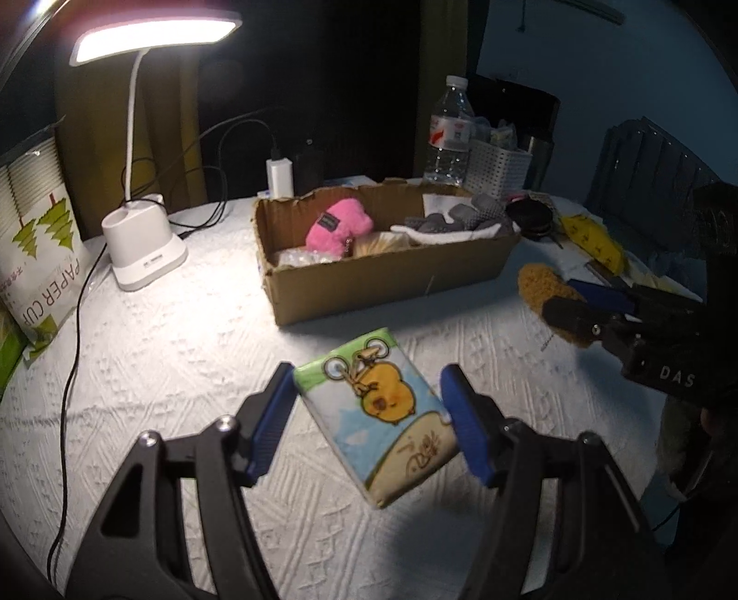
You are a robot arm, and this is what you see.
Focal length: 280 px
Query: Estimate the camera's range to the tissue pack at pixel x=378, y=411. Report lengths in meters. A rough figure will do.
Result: 0.10
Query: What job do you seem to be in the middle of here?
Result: I seem to be picking up or moving small items on a table, perhaps to sort them into or out of an open box.
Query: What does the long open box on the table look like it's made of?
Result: It looks like it's made of brown cardboard.
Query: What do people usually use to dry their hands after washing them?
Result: A towel
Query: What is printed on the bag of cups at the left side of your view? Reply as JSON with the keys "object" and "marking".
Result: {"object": "bag of cups", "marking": "green trees and the words PAPER CUP"}
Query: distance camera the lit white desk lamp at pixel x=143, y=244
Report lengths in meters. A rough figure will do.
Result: 0.26
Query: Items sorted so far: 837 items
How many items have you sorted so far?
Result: I have sorted 837 items so far.
